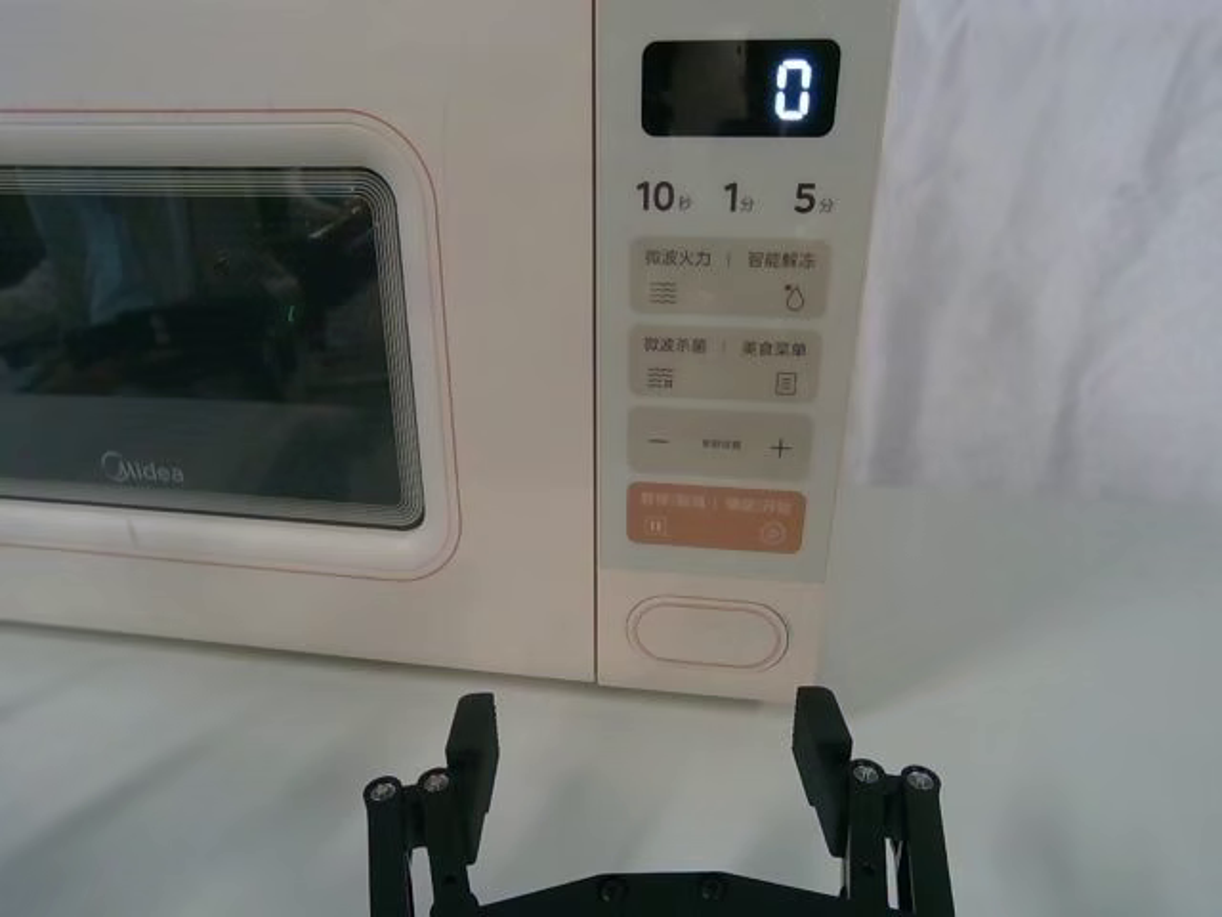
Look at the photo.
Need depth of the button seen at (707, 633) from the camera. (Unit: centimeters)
27.0 cm
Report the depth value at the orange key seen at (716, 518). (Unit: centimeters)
25.2 cm
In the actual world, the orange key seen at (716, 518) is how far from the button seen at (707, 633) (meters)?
0.046 m
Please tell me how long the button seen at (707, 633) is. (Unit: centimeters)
5.7 cm
